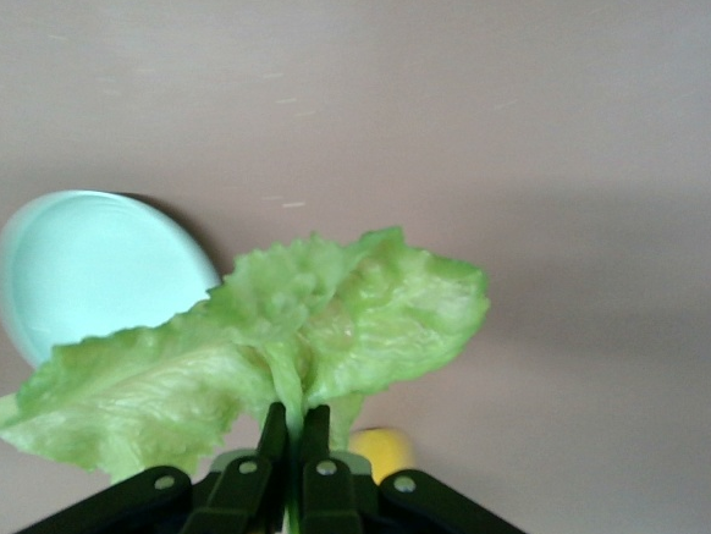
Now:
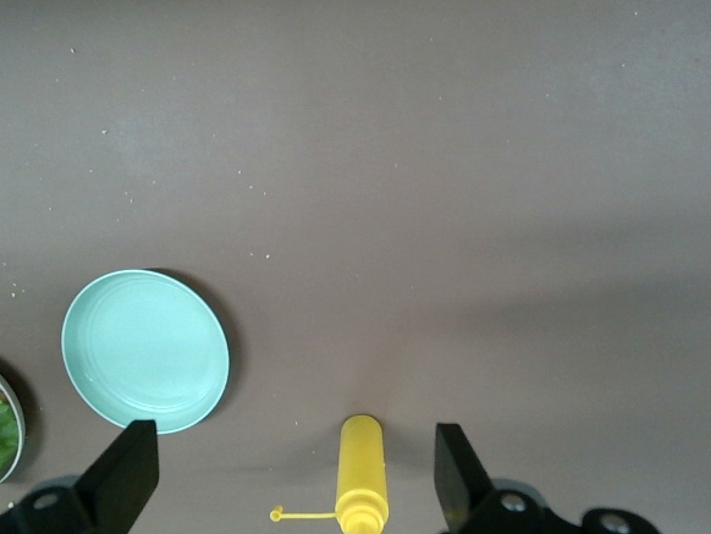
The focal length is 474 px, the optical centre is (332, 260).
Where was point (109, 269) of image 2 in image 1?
[72, 183]
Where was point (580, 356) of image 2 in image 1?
[687, 415]
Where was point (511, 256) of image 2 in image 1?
[632, 267]
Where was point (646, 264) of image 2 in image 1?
out of view
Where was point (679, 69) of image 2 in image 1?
out of view
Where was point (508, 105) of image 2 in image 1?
[701, 41]
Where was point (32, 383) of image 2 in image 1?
out of view
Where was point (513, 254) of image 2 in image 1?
[636, 266]
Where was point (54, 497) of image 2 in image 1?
on the gripper
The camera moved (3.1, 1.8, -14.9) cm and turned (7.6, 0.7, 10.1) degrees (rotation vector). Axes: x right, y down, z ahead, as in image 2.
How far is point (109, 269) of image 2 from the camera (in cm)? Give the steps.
In image 1: (72, 183)
Lens distortion: small
Without the rotation = (72, 183) rotated by (-7.6, -0.7, -10.1) degrees = (62, 293)
Parallax in x = 62 - 109 = -47 px
Pixels from centre = 62 - 332 = -270 px
Depth = (focal length · move right - pixels from centre · move ahead) / parallax = (474 · 3.1 - (-270) · (-14.9)) / (-47) = (1469.4 - 4023) / (-47) = -2553.6 / (-47) = 54.3 cm
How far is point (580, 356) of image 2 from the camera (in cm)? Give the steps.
In image 1: (687, 415)
Lens distortion: small
Without the rotation = (687, 415) rotated by (-7.6, -0.7, -10.1) degrees = (722, 418)
Parallax in x = 722 - 580 = 142 px
Pixels from centre = 722 - 332 = 390 px
Depth = (focal length · move right - pixels from centre · move ahead) / parallax = (474 · 3.1 - 390 · (-14.9)) / 142 = (1469.4 - (-5811)) / 142 = 7280.4 / 142 = 51.3 cm
